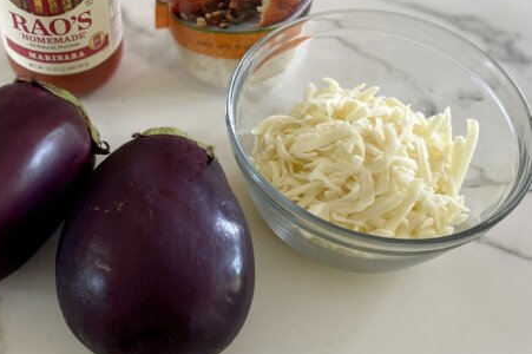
(1) Between the shredded mozzarella cheese and pixel (419, 53), which is at greater depth?
Solution: pixel (419, 53)
(2) Between pixel (288, 309) and pixel (194, 111), which is at greater depth?
Solution: pixel (194, 111)
(3) How far does the white jar label at (57, 10) sit from the shredded mozzarella cheese at (368, 161)?
Solution: 22.0 centimeters
(4) i need the depth for the white jar label at (57, 10)
Solution: 71.6 centimeters
(5) From the camera's point of view, is pixel (487, 128) more than 100 centimeters away? True or false?
Solution: false
